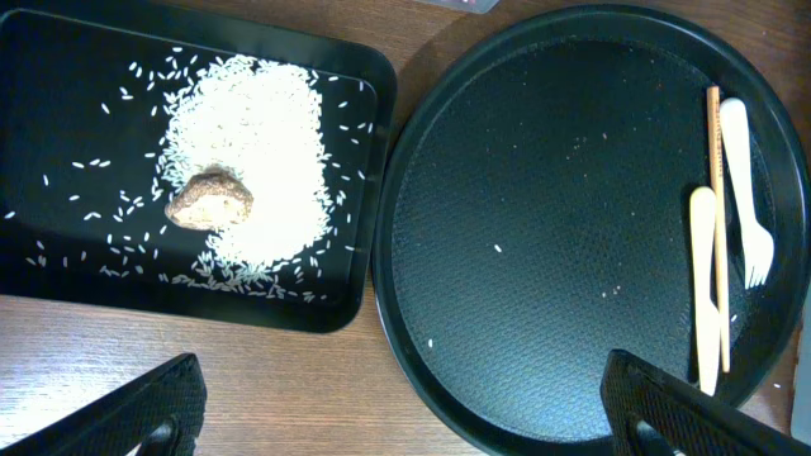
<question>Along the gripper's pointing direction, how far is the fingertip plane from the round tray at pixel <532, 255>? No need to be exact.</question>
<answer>21 cm</answer>
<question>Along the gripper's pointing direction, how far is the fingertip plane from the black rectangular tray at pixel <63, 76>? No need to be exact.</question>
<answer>22 cm</answer>
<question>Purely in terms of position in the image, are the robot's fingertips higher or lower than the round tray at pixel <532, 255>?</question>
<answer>Lower</answer>
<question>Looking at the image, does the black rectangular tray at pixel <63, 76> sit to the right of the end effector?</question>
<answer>No</answer>
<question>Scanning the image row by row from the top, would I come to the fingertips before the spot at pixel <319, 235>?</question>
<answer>No</answer>
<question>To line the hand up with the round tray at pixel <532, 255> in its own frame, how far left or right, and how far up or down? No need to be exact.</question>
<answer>10 cm right / 9 cm down</answer>
